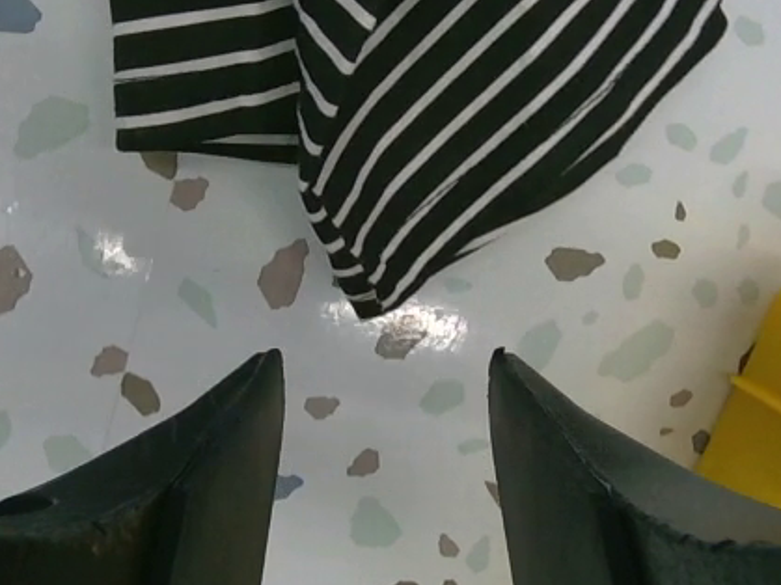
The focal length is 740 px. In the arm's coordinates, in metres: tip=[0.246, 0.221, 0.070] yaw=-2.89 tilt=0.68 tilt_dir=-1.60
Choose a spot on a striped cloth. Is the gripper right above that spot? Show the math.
Striped cloth: pixel (433, 15)
Spot straight below the gripper: (337, 297)
Gap right in the picture ≈ 0.020 m
Gap up in the picture ≈ 0.074 m
Picture right, in the arm's axes = (cos(yaw), sin(yaw)) = (cos(-2.89), sin(-2.89)) = (-0.969, -0.249)
Picture up, in the arm's axes = (-sin(yaw), cos(yaw)) = (0.249, -0.969)
Move = gap right · picture right + gap up · picture up = 0.020 · (-0.969, -0.249) + 0.074 · (0.249, -0.969) = (-0.001, -0.077) m
Target = tip + move = (0.246, 0.221) + (-0.001, -0.077) = (0.245, 0.144) m
Distance to move = √((-0.001)² + (-0.077)²) = 0.077 m
Lined up (within 0.02 m)? 0.077 ≥ 0.02, so no
